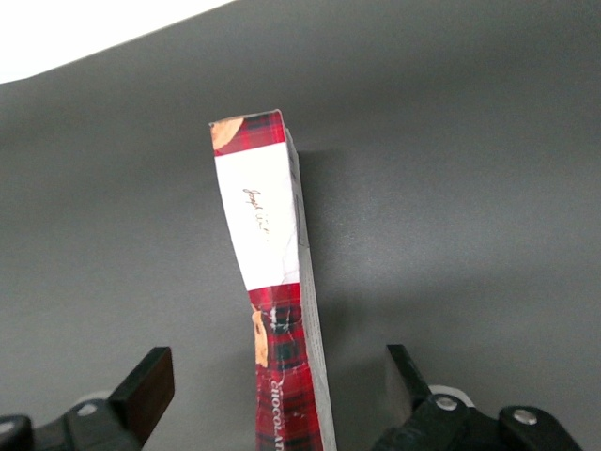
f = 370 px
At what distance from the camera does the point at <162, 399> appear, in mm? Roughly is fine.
138 millimetres
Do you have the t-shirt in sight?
Nope
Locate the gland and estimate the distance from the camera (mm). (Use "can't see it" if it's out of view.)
can't see it
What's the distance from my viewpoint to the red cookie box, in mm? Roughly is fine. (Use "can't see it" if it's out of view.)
183 millimetres
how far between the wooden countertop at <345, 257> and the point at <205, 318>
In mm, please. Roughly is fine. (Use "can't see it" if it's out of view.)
can't see it
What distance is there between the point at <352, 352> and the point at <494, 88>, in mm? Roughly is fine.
217 millimetres
